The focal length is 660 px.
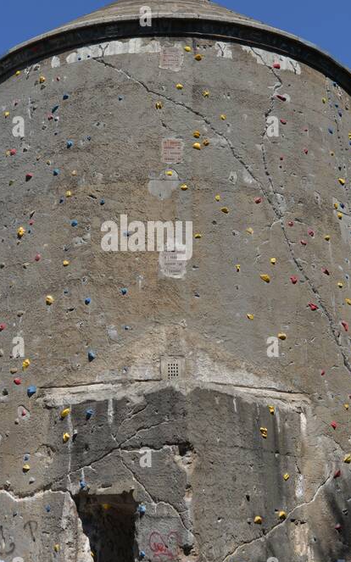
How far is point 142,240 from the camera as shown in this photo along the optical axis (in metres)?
7.64

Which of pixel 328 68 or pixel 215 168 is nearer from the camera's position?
pixel 215 168

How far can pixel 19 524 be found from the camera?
6.78 m

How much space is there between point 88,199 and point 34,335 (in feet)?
5.75

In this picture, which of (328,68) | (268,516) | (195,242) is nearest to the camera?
(268,516)

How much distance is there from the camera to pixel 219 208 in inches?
308

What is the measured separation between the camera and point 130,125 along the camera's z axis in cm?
821

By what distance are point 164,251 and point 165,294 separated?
0.54 m

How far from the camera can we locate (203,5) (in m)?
9.70

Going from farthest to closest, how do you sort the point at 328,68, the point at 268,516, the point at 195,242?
the point at 328,68
the point at 195,242
the point at 268,516

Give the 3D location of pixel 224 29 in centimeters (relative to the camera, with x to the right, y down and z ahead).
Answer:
(65, -337, 882)

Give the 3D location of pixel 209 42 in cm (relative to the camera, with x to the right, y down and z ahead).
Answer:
(45, -317, 878)

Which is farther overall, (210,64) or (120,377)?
(210,64)

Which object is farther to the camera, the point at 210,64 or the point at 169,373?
the point at 210,64

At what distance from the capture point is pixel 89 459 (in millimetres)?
6441

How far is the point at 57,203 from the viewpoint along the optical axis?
26.4 feet

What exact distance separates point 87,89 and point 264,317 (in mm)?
3758

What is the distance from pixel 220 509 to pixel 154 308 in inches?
91.5

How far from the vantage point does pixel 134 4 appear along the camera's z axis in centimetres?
950

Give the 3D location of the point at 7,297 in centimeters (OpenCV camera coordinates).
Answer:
(-205, 20, 794)

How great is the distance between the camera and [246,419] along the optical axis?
6448 mm

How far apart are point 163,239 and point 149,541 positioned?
131 inches

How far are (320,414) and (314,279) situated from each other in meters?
1.64
